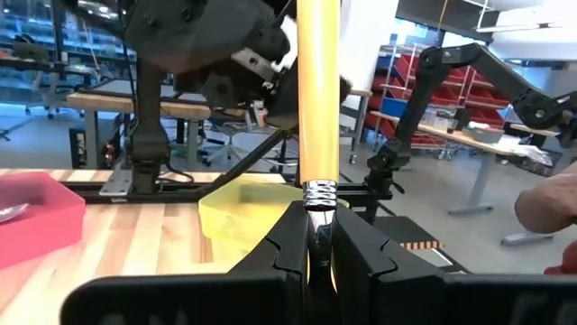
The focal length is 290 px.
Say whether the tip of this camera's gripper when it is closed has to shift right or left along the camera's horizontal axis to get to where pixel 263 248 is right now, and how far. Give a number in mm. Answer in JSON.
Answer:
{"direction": "left", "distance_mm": 17}

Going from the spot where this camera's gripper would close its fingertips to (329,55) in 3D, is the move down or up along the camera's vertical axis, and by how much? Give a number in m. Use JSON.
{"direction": "up", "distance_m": 0.057}

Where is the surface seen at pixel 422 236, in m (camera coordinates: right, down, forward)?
(1.047, 0.565, 2.326)

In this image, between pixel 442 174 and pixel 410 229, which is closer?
pixel 410 229

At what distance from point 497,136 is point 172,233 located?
3.378m

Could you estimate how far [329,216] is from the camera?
0.309 ft

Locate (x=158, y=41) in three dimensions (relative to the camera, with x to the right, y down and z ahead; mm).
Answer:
(-67, -62, 146)

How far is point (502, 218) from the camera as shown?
305.5 cm

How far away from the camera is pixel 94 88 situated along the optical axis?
1835mm

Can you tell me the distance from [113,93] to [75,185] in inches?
57.69

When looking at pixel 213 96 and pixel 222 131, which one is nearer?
pixel 213 96

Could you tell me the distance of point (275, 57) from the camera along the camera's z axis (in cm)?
19.5

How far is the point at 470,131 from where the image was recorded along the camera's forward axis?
3121 millimetres

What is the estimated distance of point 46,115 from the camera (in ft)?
12.067

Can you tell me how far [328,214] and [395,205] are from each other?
3126mm

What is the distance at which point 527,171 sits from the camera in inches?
197.85

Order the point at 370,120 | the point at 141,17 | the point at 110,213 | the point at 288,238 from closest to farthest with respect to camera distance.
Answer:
the point at 288,238, the point at 141,17, the point at 110,213, the point at 370,120

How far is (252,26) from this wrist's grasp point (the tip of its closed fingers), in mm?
85

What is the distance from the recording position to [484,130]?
9.734 feet

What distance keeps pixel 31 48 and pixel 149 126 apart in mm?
3706

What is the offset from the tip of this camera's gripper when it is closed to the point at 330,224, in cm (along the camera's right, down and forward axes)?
(0.2, 0.0, -1.6)

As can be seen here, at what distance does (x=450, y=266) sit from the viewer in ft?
6.726

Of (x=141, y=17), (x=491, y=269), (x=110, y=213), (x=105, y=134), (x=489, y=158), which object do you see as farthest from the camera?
(x=489, y=158)

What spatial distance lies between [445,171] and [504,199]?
95.4cm

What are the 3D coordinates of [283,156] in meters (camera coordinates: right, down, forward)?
(-0.086, -0.094, 3.147)

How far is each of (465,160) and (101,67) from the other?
19.016ft
